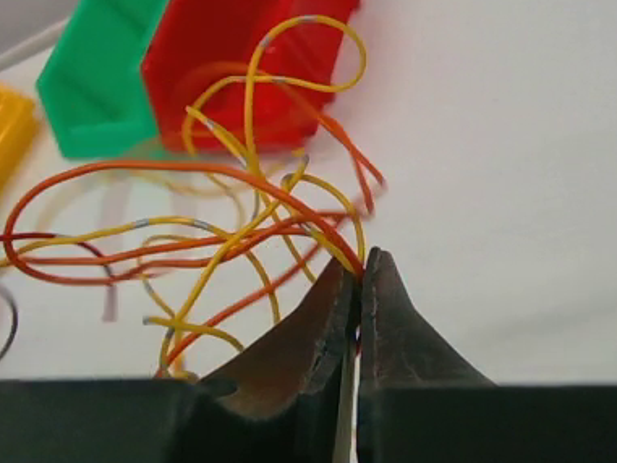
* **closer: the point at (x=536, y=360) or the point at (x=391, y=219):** The point at (x=536, y=360).
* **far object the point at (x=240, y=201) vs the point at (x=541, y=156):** The point at (x=240, y=201).
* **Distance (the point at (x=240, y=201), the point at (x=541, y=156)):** 21.6 cm.
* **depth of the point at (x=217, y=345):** 42.3 cm.
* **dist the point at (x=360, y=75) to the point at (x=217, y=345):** 21.3 cm.
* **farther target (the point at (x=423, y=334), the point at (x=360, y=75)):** The point at (x=360, y=75).
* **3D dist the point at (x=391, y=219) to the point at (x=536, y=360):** 12.6 cm.
